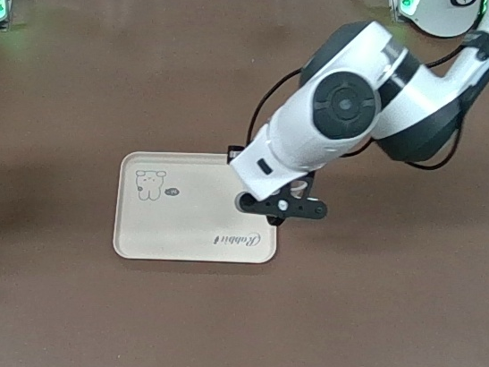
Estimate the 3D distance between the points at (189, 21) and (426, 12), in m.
0.498
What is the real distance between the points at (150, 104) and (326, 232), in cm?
44.5
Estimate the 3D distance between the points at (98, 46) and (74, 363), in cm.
67.0
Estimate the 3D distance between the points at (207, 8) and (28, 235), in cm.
62.4
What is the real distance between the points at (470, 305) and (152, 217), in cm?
60.7
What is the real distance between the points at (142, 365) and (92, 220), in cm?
29.3
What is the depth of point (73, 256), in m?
1.113
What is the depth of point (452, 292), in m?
1.070
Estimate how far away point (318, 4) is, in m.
1.307
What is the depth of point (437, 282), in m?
1.078
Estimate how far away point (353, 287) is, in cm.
107.2
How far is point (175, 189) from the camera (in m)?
1.156
